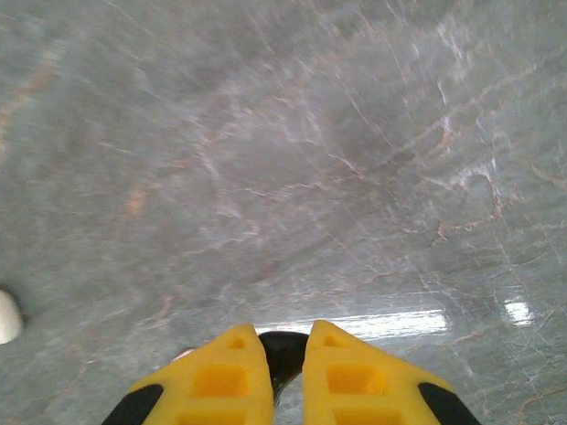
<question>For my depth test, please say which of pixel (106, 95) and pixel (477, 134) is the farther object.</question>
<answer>Pixel (106, 95).</answer>
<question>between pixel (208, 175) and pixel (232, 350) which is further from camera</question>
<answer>Pixel (208, 175).</answer>
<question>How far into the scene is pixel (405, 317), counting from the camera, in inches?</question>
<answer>Roughly 8.5in.</answer>
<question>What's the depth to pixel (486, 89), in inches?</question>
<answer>Roughly 6.9in.</answer>
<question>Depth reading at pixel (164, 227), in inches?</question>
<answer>Roughly 9.4in.</answer>
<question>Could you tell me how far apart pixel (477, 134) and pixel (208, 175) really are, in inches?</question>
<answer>Roughly 6.0in.</answer>
